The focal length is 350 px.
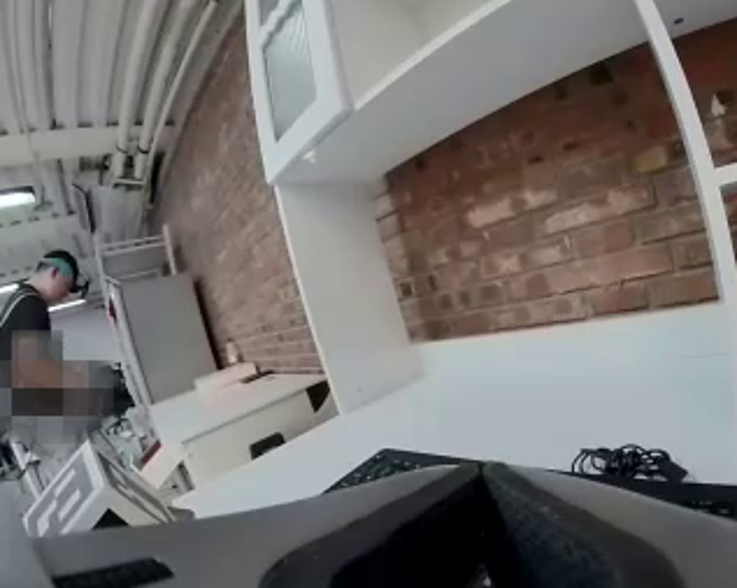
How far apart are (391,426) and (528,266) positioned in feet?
1.36

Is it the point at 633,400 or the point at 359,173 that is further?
the point at 359,173

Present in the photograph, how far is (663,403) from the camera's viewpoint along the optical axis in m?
0.31

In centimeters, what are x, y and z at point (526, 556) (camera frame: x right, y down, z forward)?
(3.6, 7.0, 7.3)

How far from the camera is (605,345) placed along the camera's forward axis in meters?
0.49

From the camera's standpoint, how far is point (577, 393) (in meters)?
0.44

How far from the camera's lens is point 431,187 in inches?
32.40

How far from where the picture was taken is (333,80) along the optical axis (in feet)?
1.71

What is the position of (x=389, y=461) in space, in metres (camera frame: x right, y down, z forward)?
(0.018, 0.209, 0.422)

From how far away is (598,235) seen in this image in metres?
0.54

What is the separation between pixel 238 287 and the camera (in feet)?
6.62

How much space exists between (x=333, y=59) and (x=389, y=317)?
570 mm

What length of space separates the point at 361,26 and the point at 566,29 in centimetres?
37.0

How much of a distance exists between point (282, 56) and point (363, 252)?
0.46 m

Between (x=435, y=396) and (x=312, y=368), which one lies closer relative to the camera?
(x=435, y=396)

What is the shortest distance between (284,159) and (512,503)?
0.70m

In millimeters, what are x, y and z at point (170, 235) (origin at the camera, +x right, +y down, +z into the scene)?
(-1789, -502, 3157)

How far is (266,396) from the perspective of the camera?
4.470 feet

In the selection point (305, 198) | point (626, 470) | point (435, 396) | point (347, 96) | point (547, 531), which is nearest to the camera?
point (547, 531)

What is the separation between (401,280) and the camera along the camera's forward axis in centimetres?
97.7

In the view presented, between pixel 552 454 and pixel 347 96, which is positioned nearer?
pixel 552 454

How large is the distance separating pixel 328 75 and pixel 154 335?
2.45 m

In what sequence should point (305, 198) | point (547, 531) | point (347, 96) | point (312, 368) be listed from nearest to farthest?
point (547, 531)
point (347, 96)
point (305, 198)
point (312, 368)
